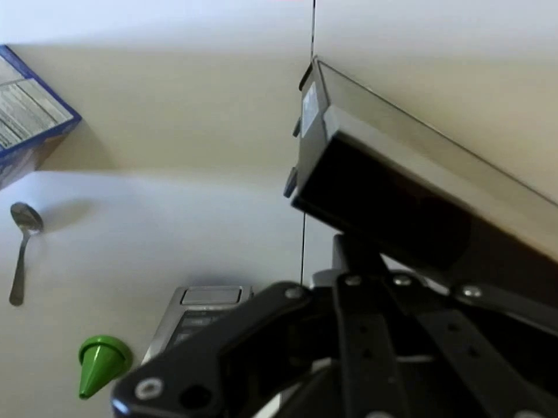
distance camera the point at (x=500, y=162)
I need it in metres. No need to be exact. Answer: 0.44 m
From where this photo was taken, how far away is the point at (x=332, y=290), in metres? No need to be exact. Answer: 0.13 m
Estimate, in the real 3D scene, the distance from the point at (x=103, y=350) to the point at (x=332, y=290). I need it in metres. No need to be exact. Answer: 0.52 m
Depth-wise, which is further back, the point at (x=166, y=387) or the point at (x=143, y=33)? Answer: the point at (x=143, y=33)
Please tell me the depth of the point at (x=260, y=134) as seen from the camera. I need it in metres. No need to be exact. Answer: 0.44 m
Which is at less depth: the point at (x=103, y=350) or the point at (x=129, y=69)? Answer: the point at (x=129, y=69)
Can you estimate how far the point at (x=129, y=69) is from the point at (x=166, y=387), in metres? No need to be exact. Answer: 0.39 m
